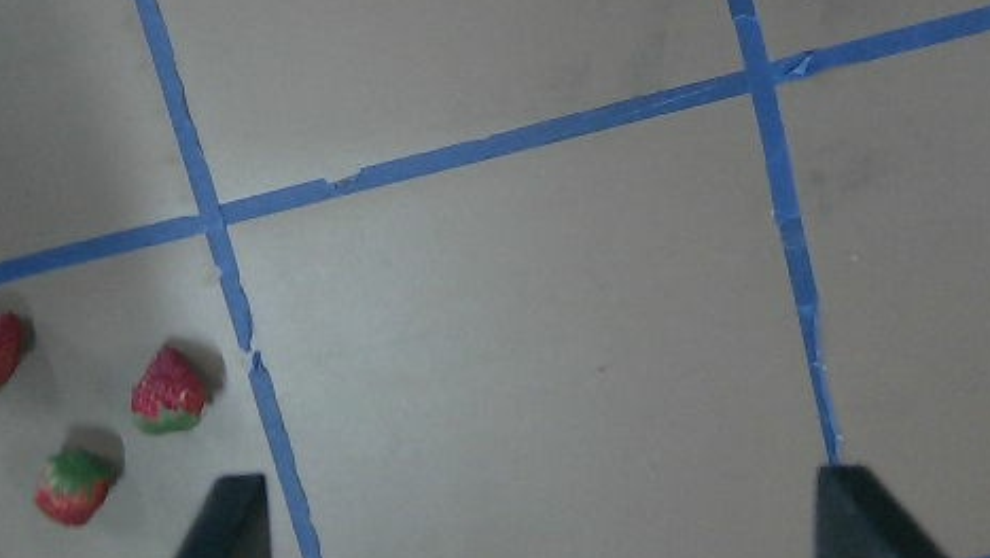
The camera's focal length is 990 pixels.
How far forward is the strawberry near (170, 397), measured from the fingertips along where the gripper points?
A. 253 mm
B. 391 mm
A. 253 mm
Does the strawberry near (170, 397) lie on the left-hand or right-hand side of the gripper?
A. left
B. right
A. left
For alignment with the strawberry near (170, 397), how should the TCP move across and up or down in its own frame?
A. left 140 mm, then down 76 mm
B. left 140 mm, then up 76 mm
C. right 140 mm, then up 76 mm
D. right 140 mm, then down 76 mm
A. left 140 mm, then down 76 mm
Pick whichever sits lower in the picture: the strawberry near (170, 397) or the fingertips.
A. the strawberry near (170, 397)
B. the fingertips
B. the fingertips
